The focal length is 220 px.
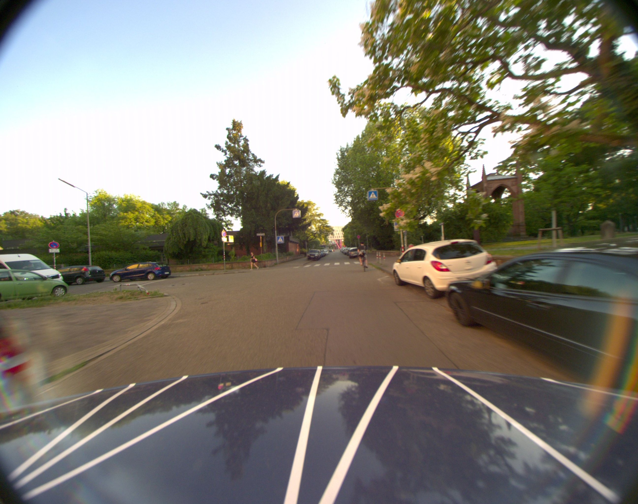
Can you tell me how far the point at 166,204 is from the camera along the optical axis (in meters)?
61.5

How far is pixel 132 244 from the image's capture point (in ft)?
84.5

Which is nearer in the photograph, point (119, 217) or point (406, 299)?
point (406, 299)

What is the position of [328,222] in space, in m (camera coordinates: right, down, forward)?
(2.23, -8.32, 58.26)

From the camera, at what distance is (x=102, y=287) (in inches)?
600

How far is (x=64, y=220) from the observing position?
177 ft

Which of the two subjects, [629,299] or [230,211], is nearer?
[629,299]

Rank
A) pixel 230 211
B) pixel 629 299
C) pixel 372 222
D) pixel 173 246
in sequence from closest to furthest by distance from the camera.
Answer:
pixel 629 299, pixel 173 246, pixel 230 211, pixel 372 222

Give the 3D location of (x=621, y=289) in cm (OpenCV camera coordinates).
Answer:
(242, 28, 180)

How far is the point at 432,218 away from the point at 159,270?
32825 mm

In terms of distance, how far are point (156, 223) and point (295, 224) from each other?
132 feet

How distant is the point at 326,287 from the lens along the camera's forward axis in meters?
9.61

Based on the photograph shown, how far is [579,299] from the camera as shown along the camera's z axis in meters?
2.11

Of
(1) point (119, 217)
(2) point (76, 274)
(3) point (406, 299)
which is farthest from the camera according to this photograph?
(1) point (119, 217)

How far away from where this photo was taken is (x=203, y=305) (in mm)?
8198

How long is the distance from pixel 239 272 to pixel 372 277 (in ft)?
40.8

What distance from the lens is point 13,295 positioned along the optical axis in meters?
9.50

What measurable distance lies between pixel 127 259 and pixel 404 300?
30.0m

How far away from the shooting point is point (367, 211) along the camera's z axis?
3266 cm

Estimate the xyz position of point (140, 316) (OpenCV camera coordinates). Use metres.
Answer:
(-5.64, 1.93, 7.01)

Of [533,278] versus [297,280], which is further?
[297,280]

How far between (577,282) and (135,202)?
6862 centimetres

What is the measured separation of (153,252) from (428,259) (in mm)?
34003
